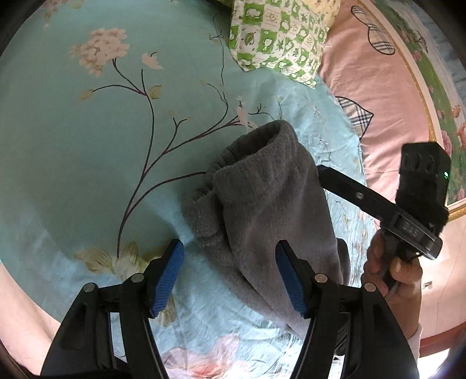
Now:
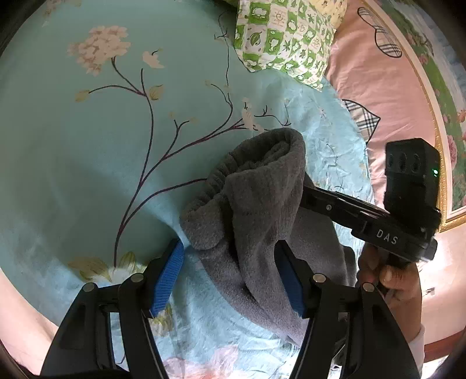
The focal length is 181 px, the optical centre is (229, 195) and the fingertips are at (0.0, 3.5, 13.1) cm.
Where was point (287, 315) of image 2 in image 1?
[285, 302]
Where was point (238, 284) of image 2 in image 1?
[237, 271]
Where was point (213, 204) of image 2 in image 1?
[212, 195]
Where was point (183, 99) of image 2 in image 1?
[181, 98]
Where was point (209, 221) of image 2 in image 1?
[209, 210]
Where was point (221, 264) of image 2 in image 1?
[221, 251]
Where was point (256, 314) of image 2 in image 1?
[256, 301]
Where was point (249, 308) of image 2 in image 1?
[249, 294]
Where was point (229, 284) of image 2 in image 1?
[230, 269]
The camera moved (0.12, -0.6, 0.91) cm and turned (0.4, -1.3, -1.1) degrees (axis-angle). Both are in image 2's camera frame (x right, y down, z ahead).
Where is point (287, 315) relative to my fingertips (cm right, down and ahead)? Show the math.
In image 1: (285, 302)
Lens distortion: too large to triangulate
Depth by eye ≈ 12.1 cm
Right of the camera ≈ 4.8 cm
Down from the camera ≈ 10.0 cm
From the fingertips = (right, down, depth) - fingertips = (4.8, 10.0, 12.1) - (0.0, 3.5, 13.1) = (4.8, 6.5, -1.0) cm
Is that point where the fingertips would close? no
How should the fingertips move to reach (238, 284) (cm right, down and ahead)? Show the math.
In image 1: (237, 271)
Lens distortion: too large to triangulate
Depth by eye ≈ 11.9 cm
Right of the camera ≈ 0.7 cm
Down from the camera ≈ 6.5 cm
From the fingertips = (right, down, depth) - fingertips = (0.7, 6.5, 11.9) - (0.0, 3.5, 13.1) = (0.7, 3.0, -1.2) cm
Is that point where the fingertips would close? no
